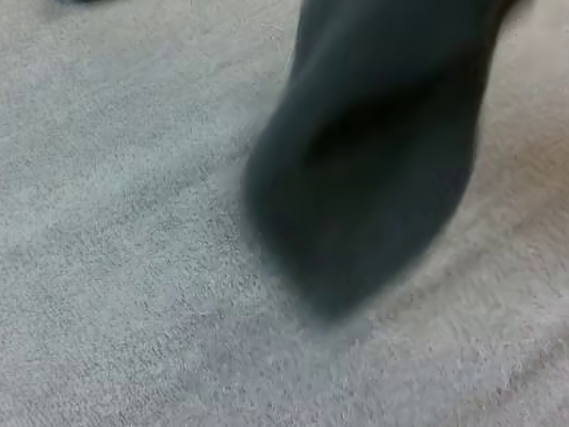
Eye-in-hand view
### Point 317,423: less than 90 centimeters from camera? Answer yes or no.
yes

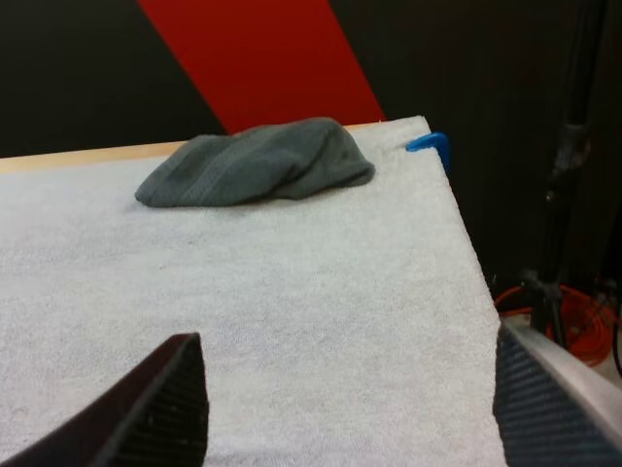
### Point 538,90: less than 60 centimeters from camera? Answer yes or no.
no

